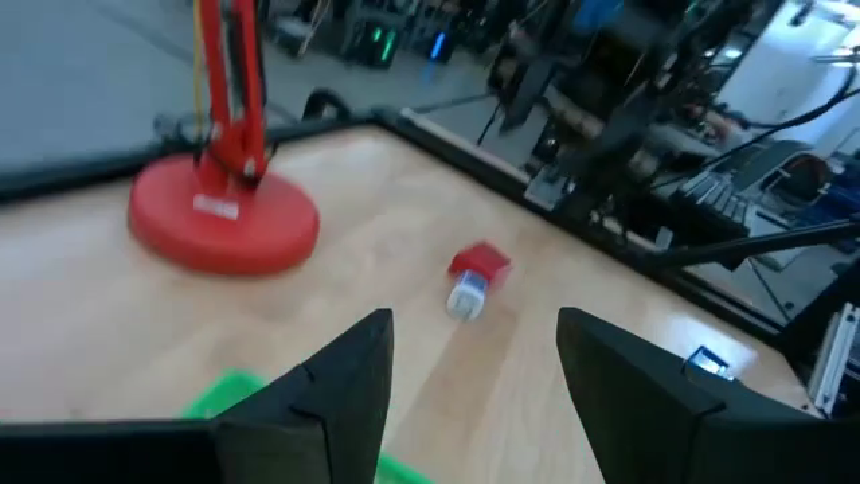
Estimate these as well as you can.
> If this image were displayed mirrored, would the part of the green tray seen at (237, 385) show up on the left or right half? Format: JSON
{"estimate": "right"}
> If only the left half of the picture were kept, would the part of the green tray seen at (237, 385) be cropped out? Format: JSON
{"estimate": "no"}
